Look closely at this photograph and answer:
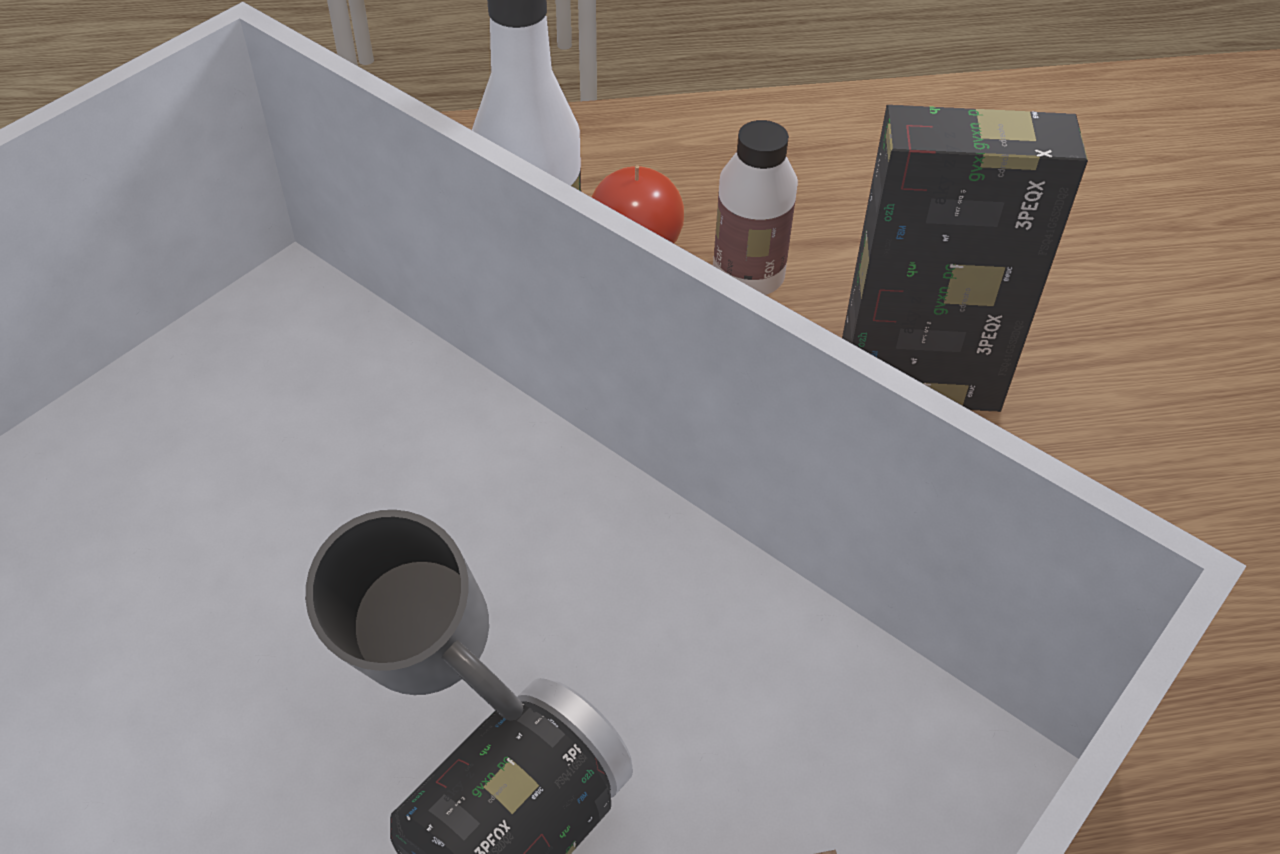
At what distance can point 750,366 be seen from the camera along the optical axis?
61.4 centimetres

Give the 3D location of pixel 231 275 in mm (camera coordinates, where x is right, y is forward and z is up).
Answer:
(-261, 831, 97)

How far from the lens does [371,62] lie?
2472mm

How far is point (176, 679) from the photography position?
65.0cm

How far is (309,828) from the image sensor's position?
23.68 inches

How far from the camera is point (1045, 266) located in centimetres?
68.7

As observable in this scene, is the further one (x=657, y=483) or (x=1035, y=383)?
(x=1035, y=383)

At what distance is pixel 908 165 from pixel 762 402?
0.458 ft

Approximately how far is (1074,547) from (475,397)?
0.370 meters

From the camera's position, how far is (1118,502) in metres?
0.521

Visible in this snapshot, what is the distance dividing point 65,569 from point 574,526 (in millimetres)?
271

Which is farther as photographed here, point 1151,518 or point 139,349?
point 139,349

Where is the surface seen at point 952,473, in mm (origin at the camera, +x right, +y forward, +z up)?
(136, 565, -20)

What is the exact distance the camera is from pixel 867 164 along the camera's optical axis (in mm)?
927

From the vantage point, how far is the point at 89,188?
2.336 feet

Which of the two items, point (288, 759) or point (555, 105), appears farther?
point (555, 105)

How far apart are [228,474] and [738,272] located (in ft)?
1.090

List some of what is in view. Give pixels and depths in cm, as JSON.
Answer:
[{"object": "jar", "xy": [519, 782], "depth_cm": 54.6}, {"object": "mug", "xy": [403, 607], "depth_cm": 61.1}]
